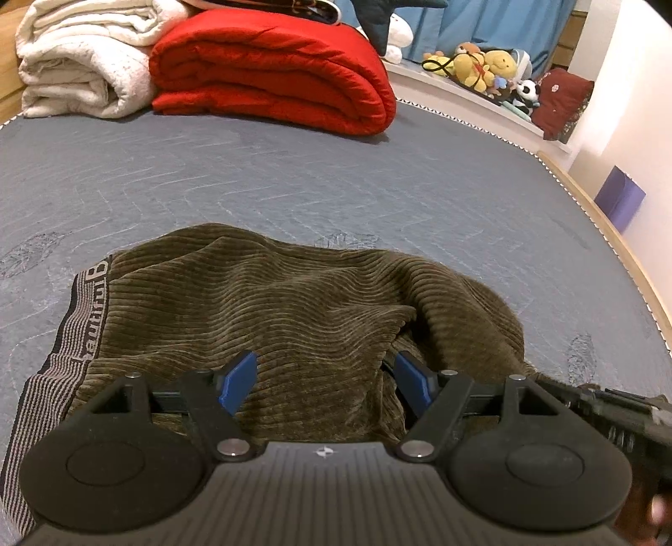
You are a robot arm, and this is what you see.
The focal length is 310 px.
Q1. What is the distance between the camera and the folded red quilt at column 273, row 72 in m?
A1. 0.556

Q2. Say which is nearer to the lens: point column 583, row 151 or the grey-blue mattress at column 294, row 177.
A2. grey-blue mattress at column 294, row 177

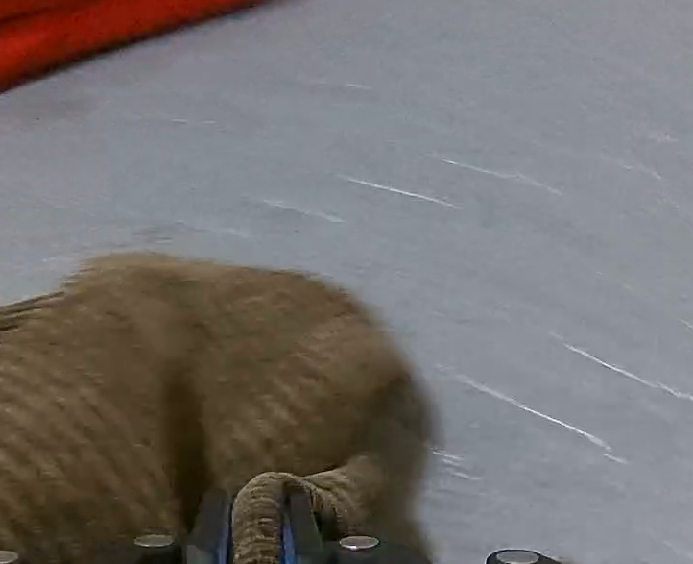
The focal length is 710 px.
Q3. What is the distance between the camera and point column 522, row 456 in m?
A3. 0.253

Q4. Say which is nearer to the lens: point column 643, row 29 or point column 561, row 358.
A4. point column 561, row 358

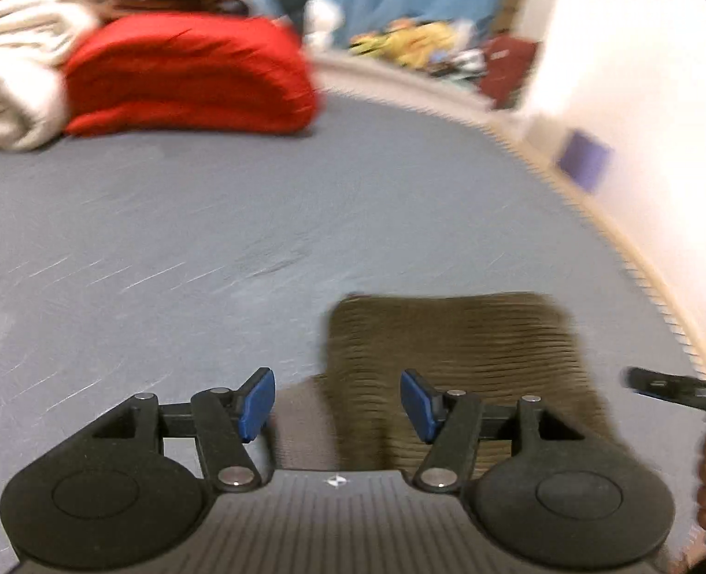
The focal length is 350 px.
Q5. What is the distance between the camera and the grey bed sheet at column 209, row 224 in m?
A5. 0.441

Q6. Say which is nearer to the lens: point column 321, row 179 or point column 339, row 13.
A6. point column 321, row 179

